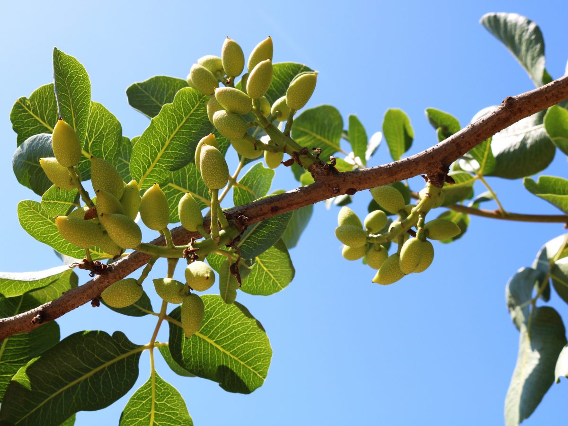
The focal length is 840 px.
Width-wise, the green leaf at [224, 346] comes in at 43mm.
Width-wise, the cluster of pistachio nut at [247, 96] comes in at 59mm.
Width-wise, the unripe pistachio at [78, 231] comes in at 11mm.
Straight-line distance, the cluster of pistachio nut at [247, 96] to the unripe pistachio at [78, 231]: 105mm.
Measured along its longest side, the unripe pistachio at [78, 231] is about 19mm.
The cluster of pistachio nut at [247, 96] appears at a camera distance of 395mm.
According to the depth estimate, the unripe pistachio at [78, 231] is 345mm from the camera.
